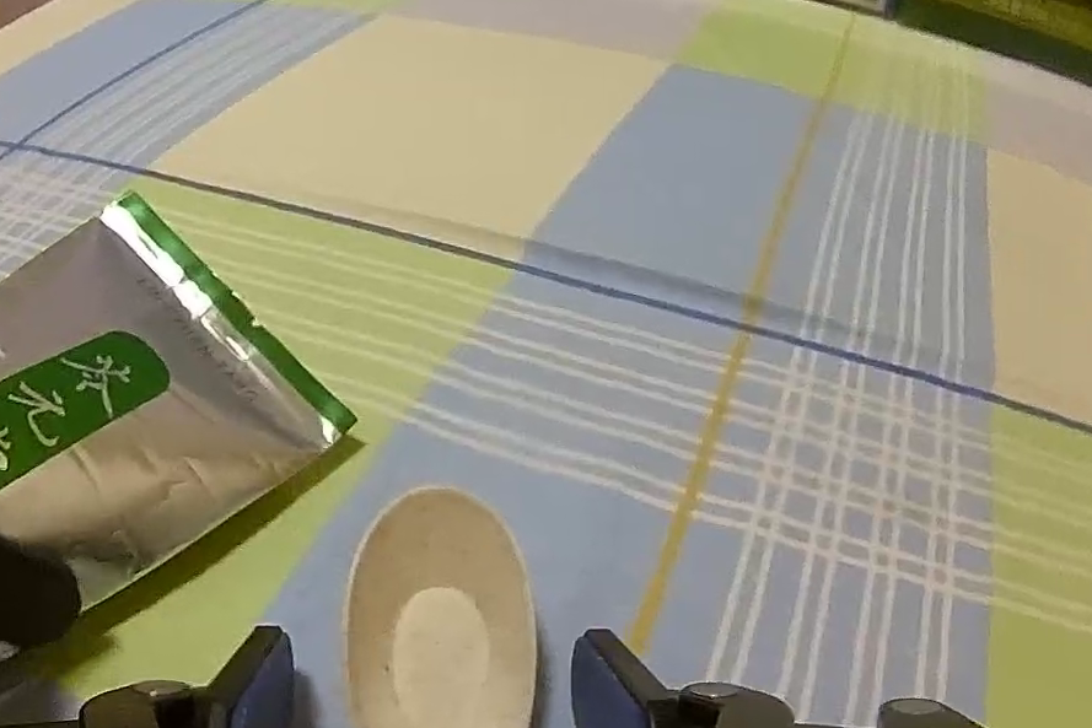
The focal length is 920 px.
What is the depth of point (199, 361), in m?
0.195
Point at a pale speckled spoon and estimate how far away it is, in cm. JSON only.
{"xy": [439, 647], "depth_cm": 14.6}
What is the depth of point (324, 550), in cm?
19.3
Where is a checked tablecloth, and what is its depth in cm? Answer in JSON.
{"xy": [677, 171], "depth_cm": 30.5}
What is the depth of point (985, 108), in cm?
35.8
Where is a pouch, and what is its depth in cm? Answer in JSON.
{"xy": [100, 415], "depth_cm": 17.6}
